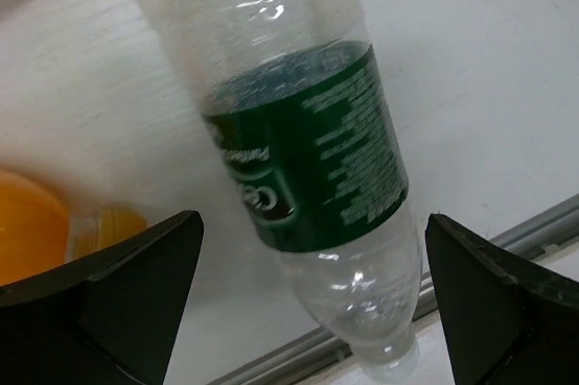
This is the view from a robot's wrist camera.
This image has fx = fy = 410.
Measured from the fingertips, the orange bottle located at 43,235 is 9 centimeters away.
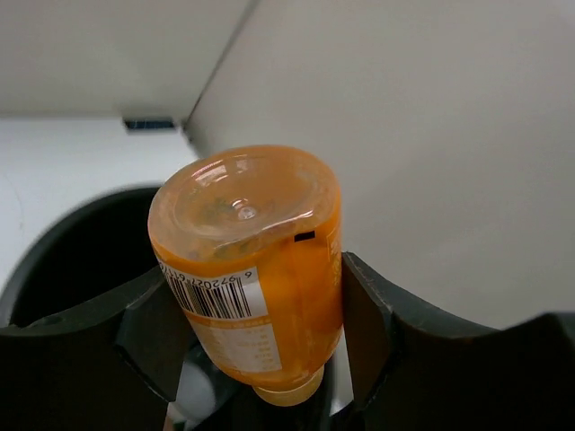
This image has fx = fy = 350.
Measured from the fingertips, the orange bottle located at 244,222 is 5 centimeters away.
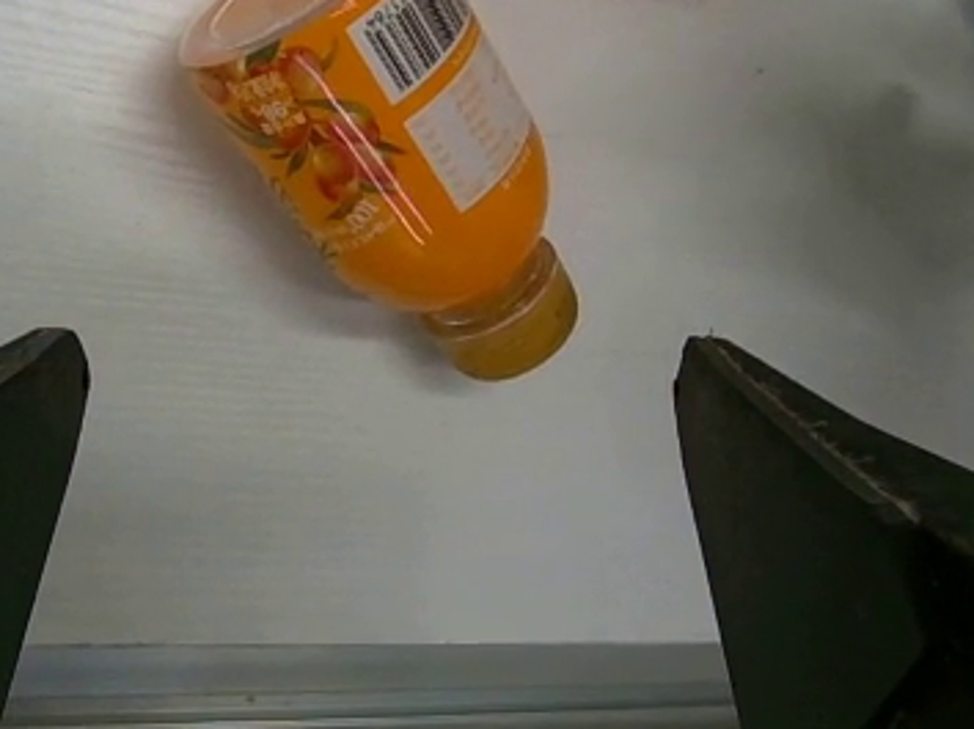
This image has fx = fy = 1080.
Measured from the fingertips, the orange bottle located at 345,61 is 9 centimeters away.
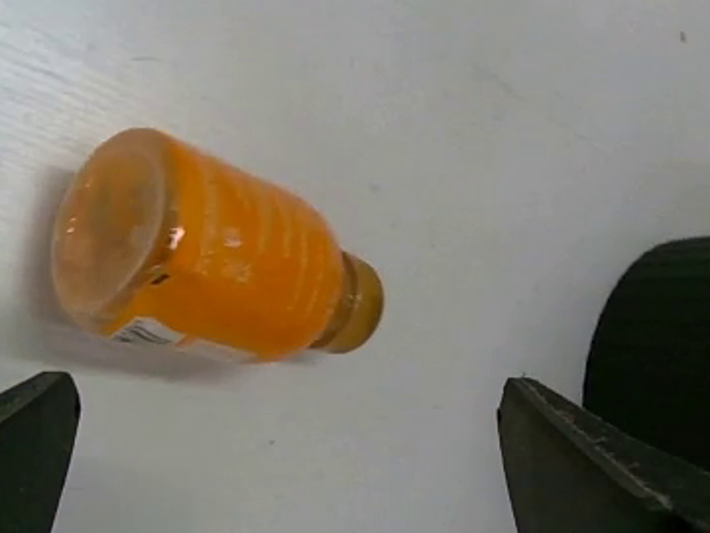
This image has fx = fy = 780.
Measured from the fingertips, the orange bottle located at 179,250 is 7 centimeters away.
